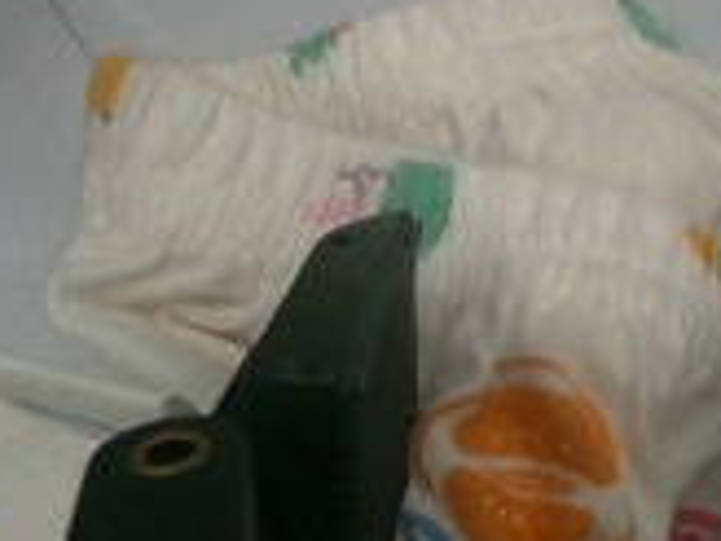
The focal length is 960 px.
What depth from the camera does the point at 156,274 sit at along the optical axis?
0.362 ft

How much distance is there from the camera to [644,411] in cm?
8.8

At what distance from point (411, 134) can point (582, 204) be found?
31mm

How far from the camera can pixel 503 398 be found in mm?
89

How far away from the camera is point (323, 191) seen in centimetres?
10.5

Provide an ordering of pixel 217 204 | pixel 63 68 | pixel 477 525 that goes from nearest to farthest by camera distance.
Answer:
pixel 477 525
pixel 217 204
pixel 63 68

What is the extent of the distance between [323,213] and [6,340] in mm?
72

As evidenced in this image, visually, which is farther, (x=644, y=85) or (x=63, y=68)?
(x=63, y=68)

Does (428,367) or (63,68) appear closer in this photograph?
(428,367)

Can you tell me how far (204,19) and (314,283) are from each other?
103mm

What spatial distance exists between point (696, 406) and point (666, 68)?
2.03 inches

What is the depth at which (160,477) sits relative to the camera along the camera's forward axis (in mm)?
67

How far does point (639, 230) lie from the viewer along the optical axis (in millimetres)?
93

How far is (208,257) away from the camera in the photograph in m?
0.108

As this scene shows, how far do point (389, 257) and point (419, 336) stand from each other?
0.038 ft

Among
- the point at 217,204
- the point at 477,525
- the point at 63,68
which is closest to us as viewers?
the point at 477,525

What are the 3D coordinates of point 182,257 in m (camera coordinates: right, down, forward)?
(-0.019, -0.002, 0.109)

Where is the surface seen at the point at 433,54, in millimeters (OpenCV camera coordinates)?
(10, -28, 123)

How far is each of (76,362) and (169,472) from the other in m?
0.077

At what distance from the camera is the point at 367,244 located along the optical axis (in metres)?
0.091

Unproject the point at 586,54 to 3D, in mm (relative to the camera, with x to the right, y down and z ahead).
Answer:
(30, -28, 122)

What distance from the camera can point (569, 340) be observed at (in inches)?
3.53
